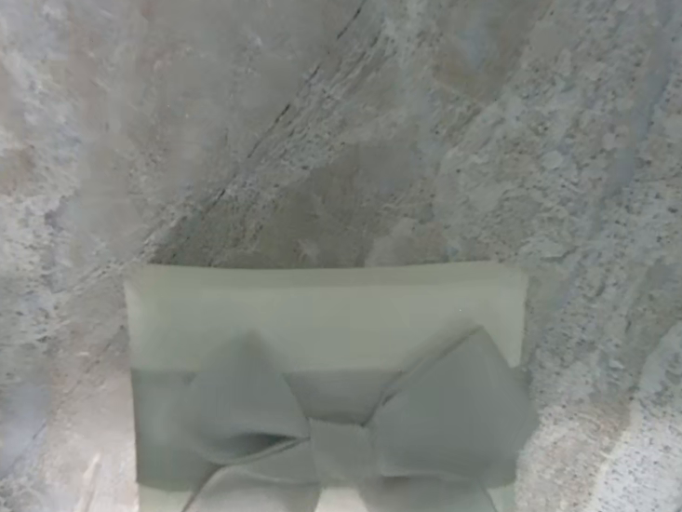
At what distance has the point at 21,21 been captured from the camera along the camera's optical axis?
4.89 inches

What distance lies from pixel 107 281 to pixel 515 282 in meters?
0.088

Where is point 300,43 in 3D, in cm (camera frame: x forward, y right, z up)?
(13.3, -0.9, 4.2)

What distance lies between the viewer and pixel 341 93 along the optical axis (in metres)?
0.135

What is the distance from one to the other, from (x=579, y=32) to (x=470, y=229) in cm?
4.5

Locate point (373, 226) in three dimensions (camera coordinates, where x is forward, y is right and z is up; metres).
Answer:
(0.138, 0.006, 0.006)

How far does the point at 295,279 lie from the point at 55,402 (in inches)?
2.31

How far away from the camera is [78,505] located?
0.135 meters

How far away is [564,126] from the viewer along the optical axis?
14.2 cm

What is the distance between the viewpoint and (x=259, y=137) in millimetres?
133

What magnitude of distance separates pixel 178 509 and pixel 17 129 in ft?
0.272

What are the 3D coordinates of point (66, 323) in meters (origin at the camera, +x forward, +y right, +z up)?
(0.131, -0.060, -0.014)

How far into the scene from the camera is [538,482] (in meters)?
0.148

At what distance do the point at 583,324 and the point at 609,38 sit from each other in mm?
58

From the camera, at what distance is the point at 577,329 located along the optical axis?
14.6 centimetres

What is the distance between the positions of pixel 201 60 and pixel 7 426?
0.281 ft

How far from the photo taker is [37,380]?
0.131 m

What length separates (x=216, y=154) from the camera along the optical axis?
132mm
